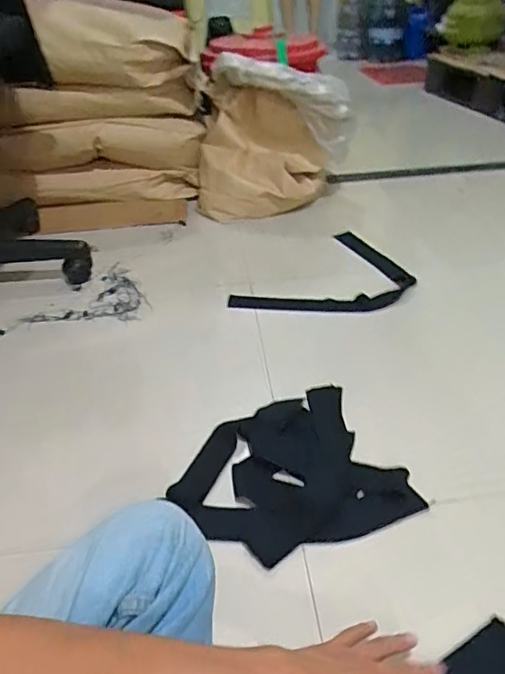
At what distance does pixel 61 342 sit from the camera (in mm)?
1043

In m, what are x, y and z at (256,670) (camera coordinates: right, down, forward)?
(0.002, 0.234, 0.371)

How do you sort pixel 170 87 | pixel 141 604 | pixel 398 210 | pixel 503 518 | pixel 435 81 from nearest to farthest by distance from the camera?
pixel 141 604 → pixel 503 518 → pixel 170 87 → pixel 398 210 → pixel 435 81

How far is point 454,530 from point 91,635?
0.441 m

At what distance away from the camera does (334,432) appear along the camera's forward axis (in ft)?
2.489

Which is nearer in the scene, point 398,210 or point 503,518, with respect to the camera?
point 503,518

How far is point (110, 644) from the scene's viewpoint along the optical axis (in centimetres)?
34.4

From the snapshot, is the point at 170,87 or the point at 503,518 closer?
the point at 503,518

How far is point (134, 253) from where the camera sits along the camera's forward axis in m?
1.271

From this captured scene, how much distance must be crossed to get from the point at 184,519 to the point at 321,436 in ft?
1.034

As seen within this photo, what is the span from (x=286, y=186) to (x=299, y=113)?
173mm

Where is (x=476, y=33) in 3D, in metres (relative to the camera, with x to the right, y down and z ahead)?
(0.867, -1.175, 2.041)

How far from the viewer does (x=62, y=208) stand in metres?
1.470

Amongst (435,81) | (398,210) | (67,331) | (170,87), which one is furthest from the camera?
(435,81)

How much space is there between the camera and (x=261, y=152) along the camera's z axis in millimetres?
1359

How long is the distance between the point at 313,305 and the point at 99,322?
42.8cm

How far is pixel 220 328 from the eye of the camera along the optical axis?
39.90 inches

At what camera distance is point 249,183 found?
131.0 cm

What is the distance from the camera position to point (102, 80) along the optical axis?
1348 millimetres

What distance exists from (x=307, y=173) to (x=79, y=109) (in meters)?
0.618

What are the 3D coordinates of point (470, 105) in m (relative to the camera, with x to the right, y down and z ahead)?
(0.756, -0.802, 1.825)

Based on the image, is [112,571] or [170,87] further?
[170,87]

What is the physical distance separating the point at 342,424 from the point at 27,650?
1.749 feet
